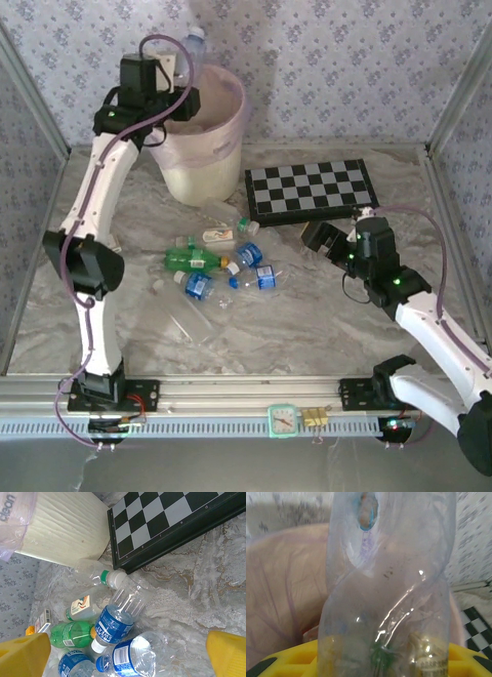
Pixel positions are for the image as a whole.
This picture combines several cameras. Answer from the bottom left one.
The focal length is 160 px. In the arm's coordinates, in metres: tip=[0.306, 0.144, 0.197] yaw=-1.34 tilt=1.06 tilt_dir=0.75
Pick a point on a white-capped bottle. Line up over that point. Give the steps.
White-capped bottle: pixel (100, 574)
Where the gripper would land: (216, 643)
Gap right in the image ≈ -0.188 m
Gap up in the image ≈ 0.147 m
Image right, in the arm's axes = (cos(yaw), sin(yaw)) = (cos(-1.34), sin(-1.34)) = (0.229, -0.973)
Image up, in the arm's axes = (-sin(yaw), cos(yaw)) = (0.973, 0.229)
Move = gap right × image right + gap up × image up = -0.188 × (0.229, -0.973) + 0.147 × (0.973, 0.229) = (0.100, 0.217) m
Goal = tip + move = (0.306, 0.144) + (0.100, 0.217) = (0.406, 0.361) m
Distance to move = √(0.100² + 0.217²) = 0.239 m
Lined up already (within 0.02 m)? 0.239 ≥ 0.02, so no
